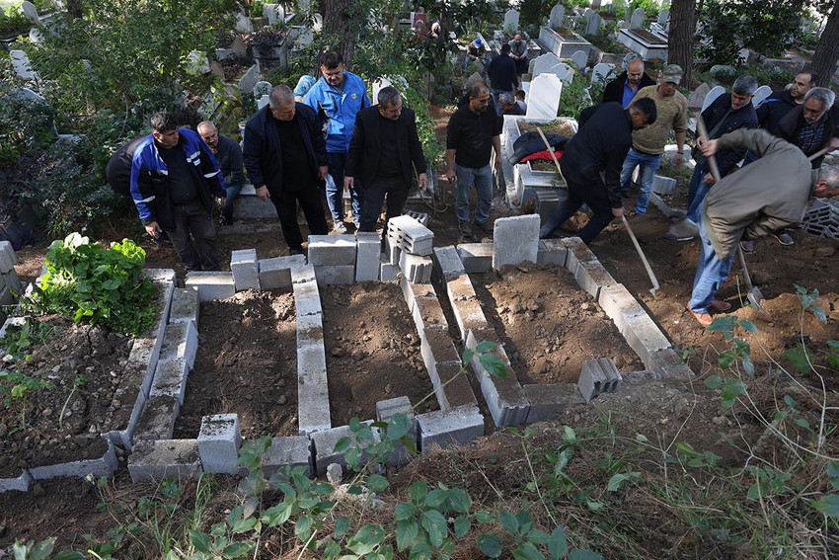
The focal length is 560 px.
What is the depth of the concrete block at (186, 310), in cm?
471.9
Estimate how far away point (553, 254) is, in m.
5.645
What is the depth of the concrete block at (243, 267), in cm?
503.5
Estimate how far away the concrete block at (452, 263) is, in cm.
527.0
